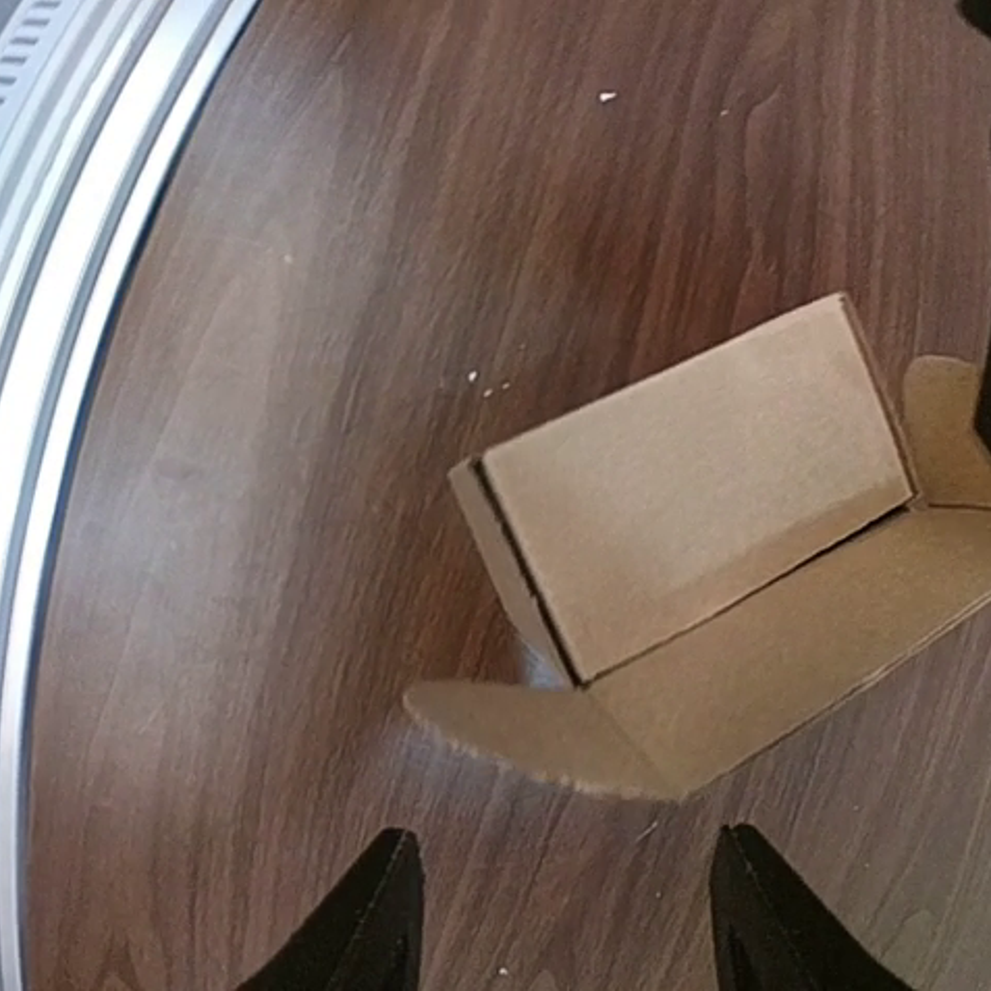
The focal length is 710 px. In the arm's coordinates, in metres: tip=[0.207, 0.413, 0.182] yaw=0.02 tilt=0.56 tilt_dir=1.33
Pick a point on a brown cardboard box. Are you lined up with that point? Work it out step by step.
Brown cardboard box: pixel (724, 543)
Where the gripper would land: (498, 692)
Gap right in the image: about 0.055 m
Gap up in the image: about 0.050 m
Image right, in the arm's axes = (cos(yaw), sin(yaw)) = (cos(0.02), sin(0.02)) = (1.000, 0.020)
Image up, in the arm's axes = (-sin(yaw), cos(yaw)) = (-0.020, 1.000)
Move = gap right * image right + gap up * image up = 0.055 * (1.000, 0.020) + 0.050 * (-0.020, 1.000) = (0.054, 0.051) m
New position = tip + move = (0.207, 0.413) + (0.054, 0.051) = (0.261, 0.464) m
Distance to move = sqrt(0.054^2 + 0.051^2) = 0.074 m
Lined up (within 0.02 m)? 0.074 >= 0.02, so no
